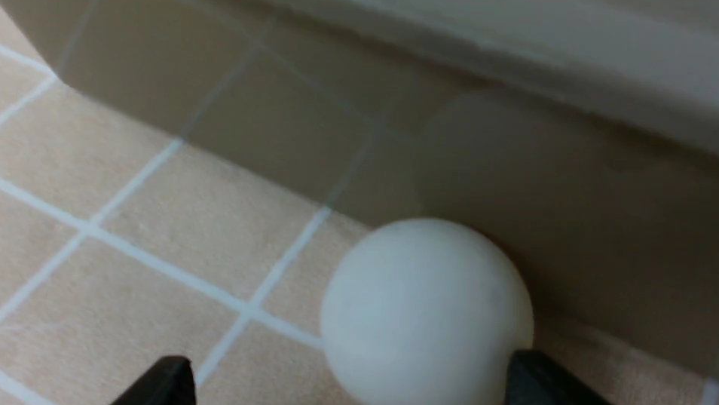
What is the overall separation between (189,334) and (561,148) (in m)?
0.091

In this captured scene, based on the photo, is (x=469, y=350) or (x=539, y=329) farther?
(x=539, y=329)

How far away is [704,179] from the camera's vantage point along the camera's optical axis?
0.091 metres

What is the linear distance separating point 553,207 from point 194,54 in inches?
2.93

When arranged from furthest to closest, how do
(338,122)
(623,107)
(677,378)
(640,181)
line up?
(677,378) > (338,122) > (640,181) > (623,107)

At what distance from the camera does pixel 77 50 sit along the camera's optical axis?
0.166 m

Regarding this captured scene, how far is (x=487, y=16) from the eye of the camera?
0.264 feet

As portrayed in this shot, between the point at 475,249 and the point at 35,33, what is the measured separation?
0.400ft

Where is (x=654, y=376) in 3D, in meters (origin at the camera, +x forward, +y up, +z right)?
(0.150, -0.038, 0.064)

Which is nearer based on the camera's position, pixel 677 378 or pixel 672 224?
pixel 672 224

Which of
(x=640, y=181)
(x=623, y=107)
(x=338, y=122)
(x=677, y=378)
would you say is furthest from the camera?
(x=677, y=378)

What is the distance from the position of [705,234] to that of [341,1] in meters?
0.063

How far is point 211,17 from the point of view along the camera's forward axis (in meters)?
0.119

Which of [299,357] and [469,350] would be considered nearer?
[469,350]

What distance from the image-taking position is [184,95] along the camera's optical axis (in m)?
0.157

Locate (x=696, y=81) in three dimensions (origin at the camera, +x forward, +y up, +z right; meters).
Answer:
(0.075, 0.013, 0.035)

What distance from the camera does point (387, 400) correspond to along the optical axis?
0.115 m

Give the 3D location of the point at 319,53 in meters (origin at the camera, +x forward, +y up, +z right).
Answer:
(0.111, 0.024, -0.006)

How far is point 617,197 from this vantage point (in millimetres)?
105

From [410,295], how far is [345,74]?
0.038 meters

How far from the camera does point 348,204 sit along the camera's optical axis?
16.4 centimetres

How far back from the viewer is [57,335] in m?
0.147

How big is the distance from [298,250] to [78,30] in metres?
0.071
